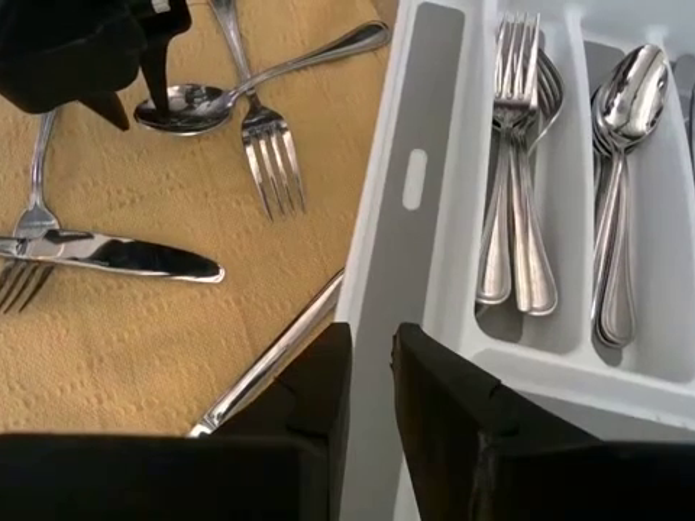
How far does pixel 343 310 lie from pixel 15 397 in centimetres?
17.3

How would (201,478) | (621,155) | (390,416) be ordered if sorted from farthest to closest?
(621,155), (390,416), (201,478)

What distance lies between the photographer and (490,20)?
1.072 feet

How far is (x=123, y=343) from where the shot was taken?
0.785 ft

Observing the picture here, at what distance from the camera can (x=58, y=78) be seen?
156 mm

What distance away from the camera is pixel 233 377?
243 mm

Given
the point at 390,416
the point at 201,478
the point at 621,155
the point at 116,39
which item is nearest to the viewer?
the point at 201,478

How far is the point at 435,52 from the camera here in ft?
1.075

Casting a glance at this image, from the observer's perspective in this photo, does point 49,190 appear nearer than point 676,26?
Yes

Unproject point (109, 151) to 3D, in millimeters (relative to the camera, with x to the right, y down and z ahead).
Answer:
(-144, -66, 272)

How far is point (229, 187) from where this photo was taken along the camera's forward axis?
0.901 ft

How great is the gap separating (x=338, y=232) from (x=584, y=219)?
0.135 m

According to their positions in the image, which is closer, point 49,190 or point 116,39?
point 116,39

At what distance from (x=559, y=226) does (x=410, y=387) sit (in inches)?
8.74

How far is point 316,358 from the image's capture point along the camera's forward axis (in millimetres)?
83

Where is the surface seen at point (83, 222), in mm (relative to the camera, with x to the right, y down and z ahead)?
(-151, -22, 256)

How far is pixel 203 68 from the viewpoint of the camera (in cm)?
29.6

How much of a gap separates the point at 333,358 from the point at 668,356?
0.238m

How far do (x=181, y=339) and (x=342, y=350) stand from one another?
0.182 metres

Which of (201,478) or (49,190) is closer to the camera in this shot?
(201,478)

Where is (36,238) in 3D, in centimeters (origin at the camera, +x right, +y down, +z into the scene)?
(-17.3, -1.3, 24.8)

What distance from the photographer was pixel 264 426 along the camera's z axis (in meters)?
0.060

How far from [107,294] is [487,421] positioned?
0.236 meters
